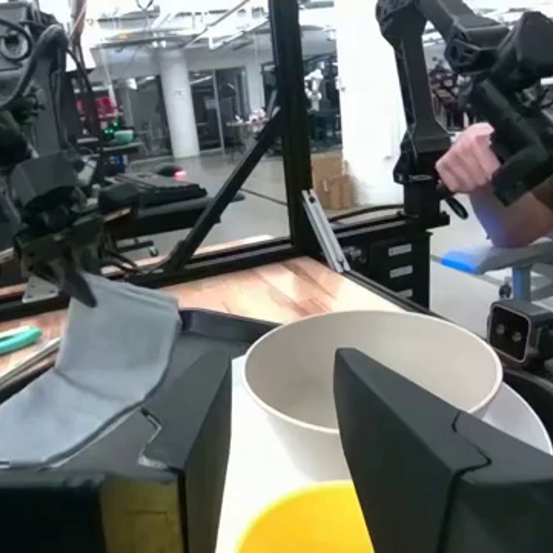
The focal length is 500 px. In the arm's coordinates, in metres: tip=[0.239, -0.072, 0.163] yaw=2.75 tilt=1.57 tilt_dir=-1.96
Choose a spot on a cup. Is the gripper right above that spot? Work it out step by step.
Cup: at (311, 524)
Spot straight below the gripper: below the picture
Error right in the picture: about 0.007 m
Error up in the picture: about 0.062 m
Picture right, in the arm's axes = (cos(yaw), sin(yaw)) = (cos(2.75), sin(2.75)) = (-0.924, 0.382)
Picture up, in the arm's axes = (-sin(yaw), cos(yaw)) = (-0.382, -0.924)
Move = error right * picture right + error up * picture up = 0.007 * (-0.924, 0.382) + 0.062 * (-0.382, -0.924) = (-0.030, -0.055) m
New position = tip + move = (0.239, -0.072) + (-0.030, -0.055) = (0.209, -0.127) m
Distance to move = sqrt((-0.030)^2 + (-0.055)^2) = 0.063 m
Lined up (within 0.02 m)? 0.063 >= 0.02, so no
